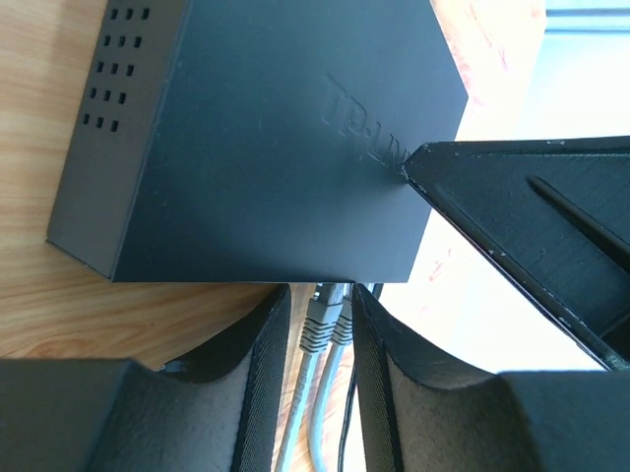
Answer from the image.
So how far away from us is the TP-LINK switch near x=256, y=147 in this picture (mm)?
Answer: That's 81 mm.
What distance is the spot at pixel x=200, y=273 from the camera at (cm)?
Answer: The depth is 8.0 cm.
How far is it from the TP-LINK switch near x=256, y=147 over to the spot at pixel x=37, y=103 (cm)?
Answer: The distance is about 4.0 cm.
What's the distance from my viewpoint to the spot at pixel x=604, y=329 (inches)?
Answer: The camera is 4.0 in from the spot at pixel x=604, y=329.
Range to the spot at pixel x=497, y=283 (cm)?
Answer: Somewhere near 51.4 cm.
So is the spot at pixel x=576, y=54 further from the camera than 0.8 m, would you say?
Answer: No
